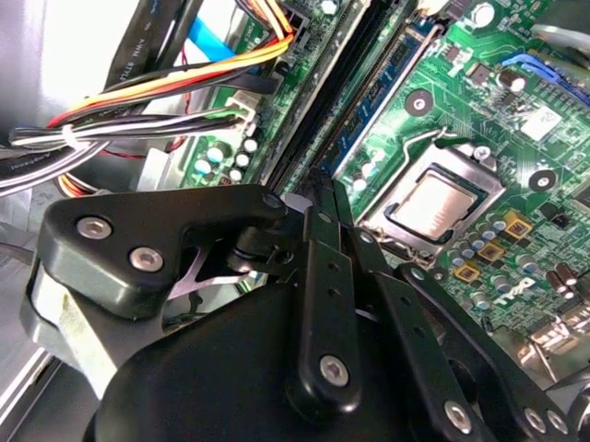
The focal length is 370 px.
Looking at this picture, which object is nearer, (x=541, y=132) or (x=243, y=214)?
(x=243, y=214)

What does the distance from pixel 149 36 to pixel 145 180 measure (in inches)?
4.37

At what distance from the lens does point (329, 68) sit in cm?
12.8

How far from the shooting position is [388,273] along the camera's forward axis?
0.116 metres

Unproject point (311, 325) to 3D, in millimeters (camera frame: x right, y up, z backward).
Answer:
(3, -21, -72)

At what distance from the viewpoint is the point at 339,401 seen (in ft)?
0.199

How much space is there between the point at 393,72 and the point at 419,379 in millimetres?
123

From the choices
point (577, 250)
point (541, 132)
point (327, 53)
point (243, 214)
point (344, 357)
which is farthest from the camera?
point (577, 250)

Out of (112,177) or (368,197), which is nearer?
(368,197)

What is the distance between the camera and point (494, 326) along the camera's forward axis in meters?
0.238

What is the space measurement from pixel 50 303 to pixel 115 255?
20mm

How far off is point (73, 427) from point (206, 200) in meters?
0.193

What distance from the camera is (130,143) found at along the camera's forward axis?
0.200 meters

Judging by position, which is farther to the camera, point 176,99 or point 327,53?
point 176,99

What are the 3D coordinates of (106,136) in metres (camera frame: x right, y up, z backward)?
(-0.064, 0.028, -0.124)

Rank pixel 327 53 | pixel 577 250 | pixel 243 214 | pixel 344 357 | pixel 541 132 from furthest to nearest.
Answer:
pixel 577 250, pixel 541 132, pixel 327 53, pixel 243 214, pixel 344 357

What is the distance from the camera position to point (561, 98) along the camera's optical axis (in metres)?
0.153

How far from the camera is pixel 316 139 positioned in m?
0.172

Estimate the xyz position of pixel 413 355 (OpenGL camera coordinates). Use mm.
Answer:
(25, -29, -77)

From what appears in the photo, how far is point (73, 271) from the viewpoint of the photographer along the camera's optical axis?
0.228 feet

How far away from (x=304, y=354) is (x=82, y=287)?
45mm

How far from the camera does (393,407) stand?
0.237 ft

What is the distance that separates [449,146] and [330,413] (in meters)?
0.141
